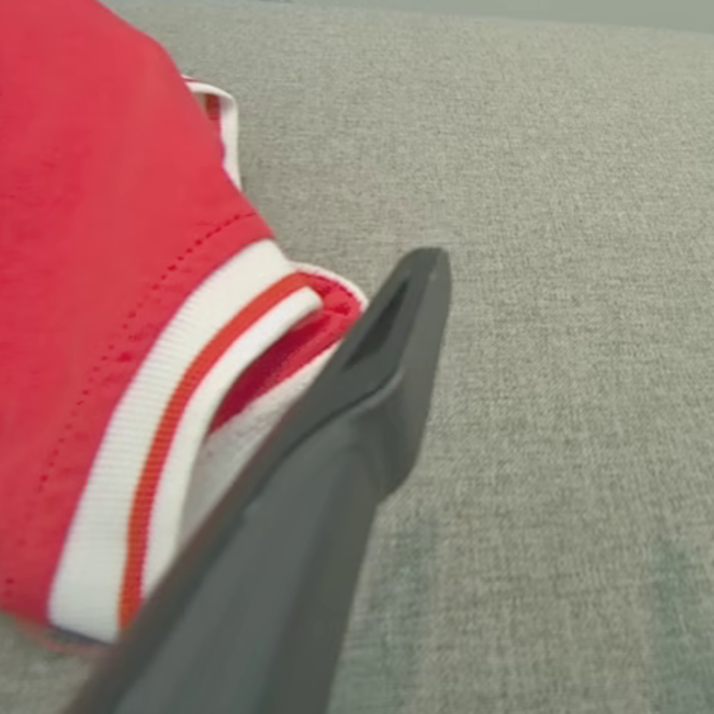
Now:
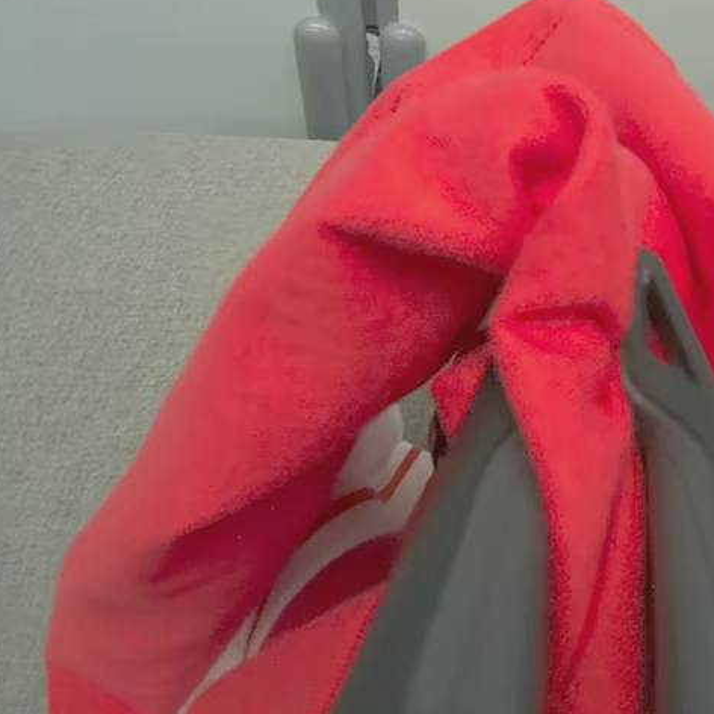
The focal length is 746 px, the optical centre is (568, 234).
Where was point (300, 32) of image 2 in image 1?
[169, 6]
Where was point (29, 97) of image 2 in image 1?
out of view
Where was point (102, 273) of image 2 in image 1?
out of view
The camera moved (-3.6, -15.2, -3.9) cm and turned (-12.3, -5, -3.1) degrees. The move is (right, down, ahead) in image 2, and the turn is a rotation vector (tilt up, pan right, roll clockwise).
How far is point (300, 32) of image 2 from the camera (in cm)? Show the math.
In image 1: (169, 6)
Lens distortion: small
Without the rotation = (169, 6) rotated by (12.3, 5, 3.1) degrees = (233, -191)
Disparity in y = -191 - 32 = -223 px
Pixels from centre = -191 - 234 = -425 px
Depth = (focal length × move down - pixels from centre × move ahead) / disparity = (746 × (-15.2) - (-425) × (-3.9)) / (-223) = (-11339.2 - 1657.5) / (-223) = -12996.7 / (-223) = 58.3 cm
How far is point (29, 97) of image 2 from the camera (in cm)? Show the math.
In image 1: out of view, so can't triangulate
Estimated depth ≈ 61.3 cm
